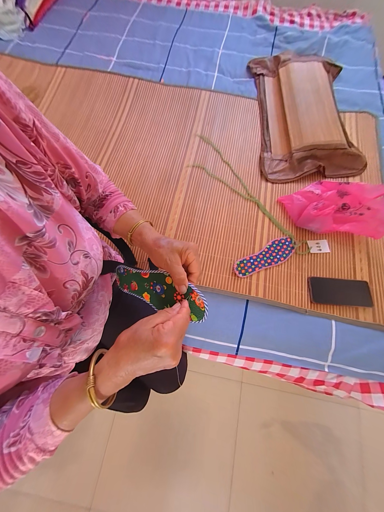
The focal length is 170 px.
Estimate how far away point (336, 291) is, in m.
0.47
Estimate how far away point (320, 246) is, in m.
0.52
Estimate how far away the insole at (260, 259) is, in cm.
50.6
